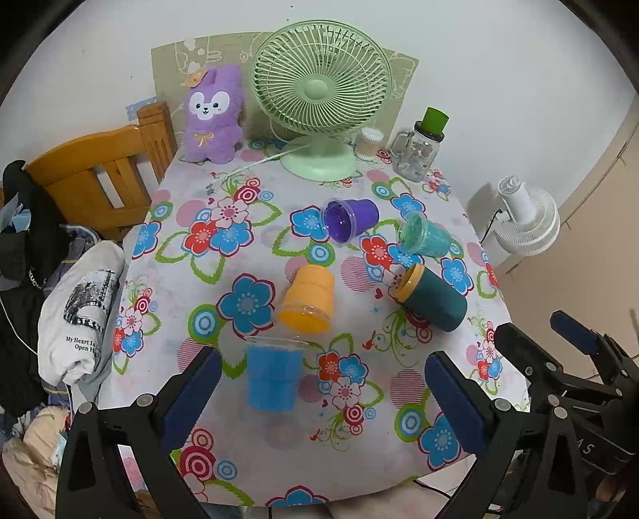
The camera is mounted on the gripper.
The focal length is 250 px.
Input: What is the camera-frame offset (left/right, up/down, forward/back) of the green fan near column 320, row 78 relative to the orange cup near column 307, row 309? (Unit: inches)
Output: right by 0.5 inches, up by 12.2 inches, back by 0.4 inches
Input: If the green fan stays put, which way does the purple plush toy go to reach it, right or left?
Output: right
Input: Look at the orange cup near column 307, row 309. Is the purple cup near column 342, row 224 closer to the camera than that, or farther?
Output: farther
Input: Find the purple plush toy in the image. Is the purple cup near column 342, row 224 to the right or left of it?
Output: right
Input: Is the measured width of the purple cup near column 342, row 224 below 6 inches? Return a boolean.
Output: true
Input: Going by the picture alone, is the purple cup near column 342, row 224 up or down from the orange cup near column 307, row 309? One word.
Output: up
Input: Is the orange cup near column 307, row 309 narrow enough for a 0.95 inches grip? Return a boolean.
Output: false
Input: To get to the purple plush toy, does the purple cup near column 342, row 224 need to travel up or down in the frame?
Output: up
